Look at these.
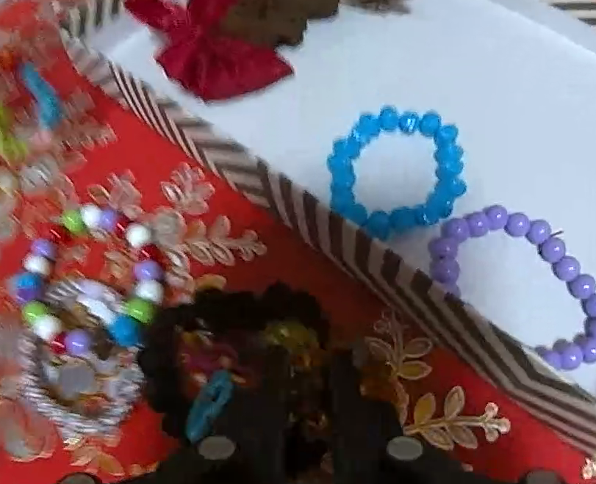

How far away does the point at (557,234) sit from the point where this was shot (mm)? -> 159 millimetres.
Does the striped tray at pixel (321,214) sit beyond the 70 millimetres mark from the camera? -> Yes.
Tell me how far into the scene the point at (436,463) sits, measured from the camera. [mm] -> 73 millimetres.
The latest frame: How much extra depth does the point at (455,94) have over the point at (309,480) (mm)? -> 81 millimetres.
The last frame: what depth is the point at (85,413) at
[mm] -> 140 millimetres.
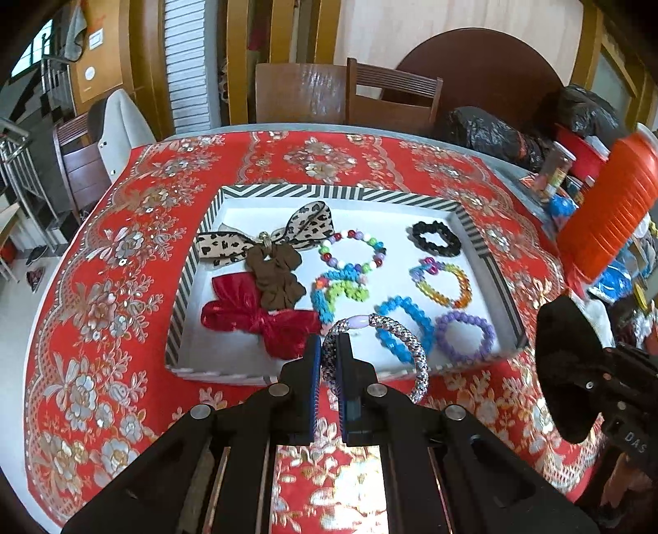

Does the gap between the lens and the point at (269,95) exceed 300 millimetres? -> Yes.
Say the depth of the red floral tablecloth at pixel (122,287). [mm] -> 224 millimetres.
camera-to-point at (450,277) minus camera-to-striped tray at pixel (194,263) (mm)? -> 56 millimetres.
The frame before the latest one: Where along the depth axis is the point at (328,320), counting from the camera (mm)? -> 152 millimetres.
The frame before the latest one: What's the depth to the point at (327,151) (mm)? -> 190 millimetres.
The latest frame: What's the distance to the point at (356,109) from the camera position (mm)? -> 784 millimetres.
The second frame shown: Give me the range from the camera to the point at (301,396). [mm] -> 81 millimetres.
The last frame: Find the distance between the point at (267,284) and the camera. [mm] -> 223 millimetres.
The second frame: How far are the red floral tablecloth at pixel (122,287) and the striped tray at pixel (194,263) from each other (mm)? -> 114 millimetres.
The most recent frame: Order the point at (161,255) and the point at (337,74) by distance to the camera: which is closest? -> The point at (161,255).
